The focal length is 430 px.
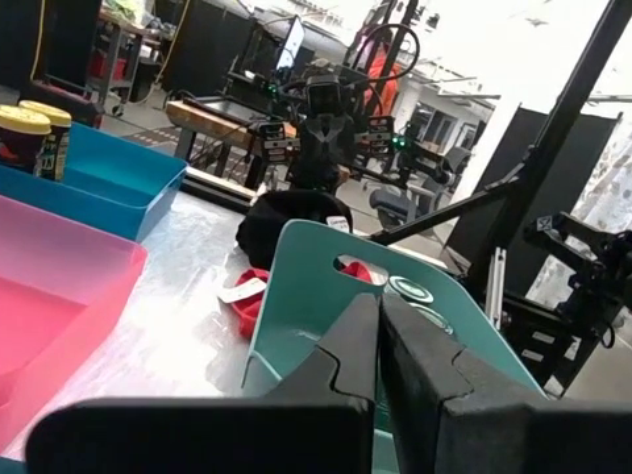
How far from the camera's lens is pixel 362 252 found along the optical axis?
1.443 ft

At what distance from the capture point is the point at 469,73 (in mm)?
4387

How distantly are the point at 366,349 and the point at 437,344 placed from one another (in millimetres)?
13

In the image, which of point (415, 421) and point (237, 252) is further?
point (237, 252)

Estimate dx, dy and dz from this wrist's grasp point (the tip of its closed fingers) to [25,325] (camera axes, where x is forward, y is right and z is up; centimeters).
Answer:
(22.6, -23.7, -4.8)

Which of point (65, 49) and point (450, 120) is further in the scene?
point (450, 120)

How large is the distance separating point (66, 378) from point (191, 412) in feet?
1.056

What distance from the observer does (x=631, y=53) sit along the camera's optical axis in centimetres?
363.7

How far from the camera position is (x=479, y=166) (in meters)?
4.351

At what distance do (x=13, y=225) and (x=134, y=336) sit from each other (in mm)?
134

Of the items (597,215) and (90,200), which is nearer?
(90,200)

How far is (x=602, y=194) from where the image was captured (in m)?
2.792

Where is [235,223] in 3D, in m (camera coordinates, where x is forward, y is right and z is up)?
(0.704, -0.131, 0.022)

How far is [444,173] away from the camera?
66.54 inches

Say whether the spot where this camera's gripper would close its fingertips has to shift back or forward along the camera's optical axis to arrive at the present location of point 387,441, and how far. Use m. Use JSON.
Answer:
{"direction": "forward", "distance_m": 0.073}

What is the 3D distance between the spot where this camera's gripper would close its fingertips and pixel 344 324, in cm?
2.6

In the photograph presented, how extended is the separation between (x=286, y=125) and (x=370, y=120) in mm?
122

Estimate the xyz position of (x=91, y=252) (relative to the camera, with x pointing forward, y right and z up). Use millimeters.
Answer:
(371, -189, -13)

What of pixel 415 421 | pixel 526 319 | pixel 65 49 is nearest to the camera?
pixel 415 421

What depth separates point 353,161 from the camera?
23.09 inches

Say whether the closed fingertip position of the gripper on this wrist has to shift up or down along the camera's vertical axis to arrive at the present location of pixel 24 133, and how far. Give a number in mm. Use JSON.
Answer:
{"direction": "up", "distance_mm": 121}

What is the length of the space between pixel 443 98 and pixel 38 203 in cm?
454.5

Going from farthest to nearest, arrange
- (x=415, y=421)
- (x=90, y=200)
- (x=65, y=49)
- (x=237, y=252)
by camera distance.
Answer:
1. (x=65, y=49)
2. (x=237, y=252)
3. (x=90, y=200)
4. (x=415, y=421)

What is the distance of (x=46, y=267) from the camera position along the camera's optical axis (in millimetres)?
374

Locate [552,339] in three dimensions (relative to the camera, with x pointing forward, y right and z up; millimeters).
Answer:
(821, 474, -205)

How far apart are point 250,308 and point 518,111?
4.414m

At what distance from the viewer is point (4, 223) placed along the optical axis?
36.3 centimetres
